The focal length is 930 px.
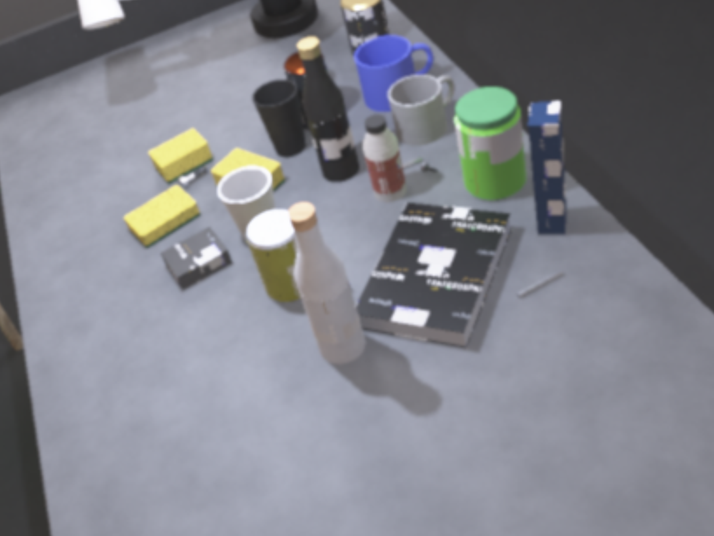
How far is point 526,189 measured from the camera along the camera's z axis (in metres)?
1.330

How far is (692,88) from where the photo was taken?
2.457 meters

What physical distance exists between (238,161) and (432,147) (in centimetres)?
30.3

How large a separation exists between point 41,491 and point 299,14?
112.1 centimetres

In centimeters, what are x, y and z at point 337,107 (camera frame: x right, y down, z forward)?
(-2.8, -23.2, 133.5)

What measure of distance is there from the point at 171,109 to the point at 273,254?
596 mm

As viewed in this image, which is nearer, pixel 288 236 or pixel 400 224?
pixel 288 236

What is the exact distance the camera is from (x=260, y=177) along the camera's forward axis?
1335 millimetres

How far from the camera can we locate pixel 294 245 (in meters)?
1.196

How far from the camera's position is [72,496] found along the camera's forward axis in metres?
1.096

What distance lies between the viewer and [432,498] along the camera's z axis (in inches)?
39.85

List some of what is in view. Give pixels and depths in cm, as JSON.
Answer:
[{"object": "bottle", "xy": [327, 117], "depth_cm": 133.6}, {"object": "cup", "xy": [281, 116], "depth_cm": 142.4}, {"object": "sponge", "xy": [180, 156], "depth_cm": 148.6}]

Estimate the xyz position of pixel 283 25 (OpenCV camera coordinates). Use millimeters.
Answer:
(-139, -463, 1743)

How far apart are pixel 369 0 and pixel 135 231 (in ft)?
1.871

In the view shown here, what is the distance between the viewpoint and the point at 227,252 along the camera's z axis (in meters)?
1.319

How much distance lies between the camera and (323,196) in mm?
1405

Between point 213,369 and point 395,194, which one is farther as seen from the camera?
point 395,194
